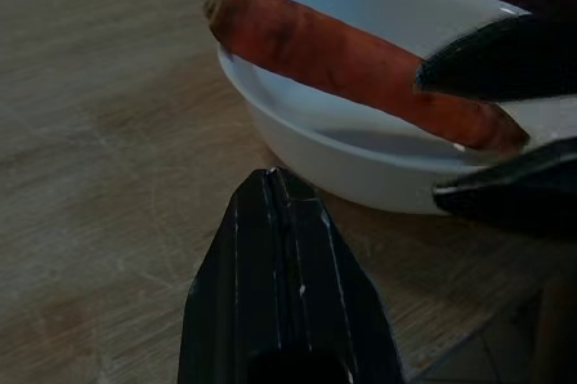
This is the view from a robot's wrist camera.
Based on the image, is the carrot at (x=277, y=34) more than 2 inches across?
a: Yes
b: No
=> b
As the frame is displayed, does the white bowl at (x=361, y=153) sit down or up from the carrot at (x=277, y=34)?
a: down
b: up
=> a
